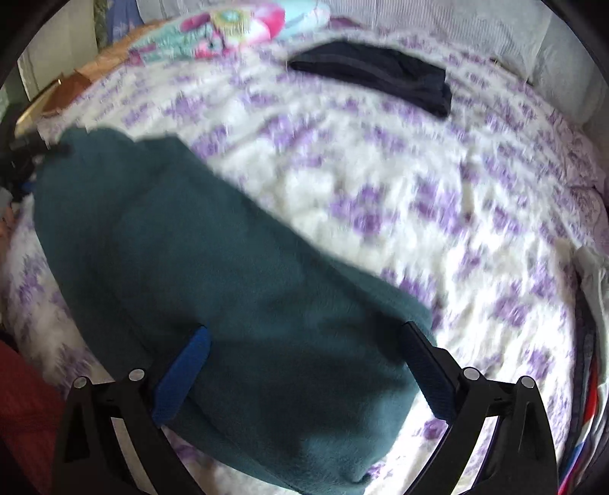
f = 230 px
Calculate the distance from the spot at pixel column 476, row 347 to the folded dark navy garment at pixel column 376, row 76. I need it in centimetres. Close to 35.0 cm.
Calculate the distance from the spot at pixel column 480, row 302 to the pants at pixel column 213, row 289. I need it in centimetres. Close to 18.6 cm.
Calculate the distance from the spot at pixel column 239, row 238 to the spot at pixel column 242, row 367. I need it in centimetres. Close to 7.2 cm.
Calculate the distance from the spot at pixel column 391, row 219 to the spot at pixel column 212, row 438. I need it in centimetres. Close to 17.9 cm.
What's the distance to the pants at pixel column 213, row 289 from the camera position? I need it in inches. Roughly 4.7 in.
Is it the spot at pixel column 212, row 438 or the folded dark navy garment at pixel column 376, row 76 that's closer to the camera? The closer one is the spot at pixel column 212, row 438.
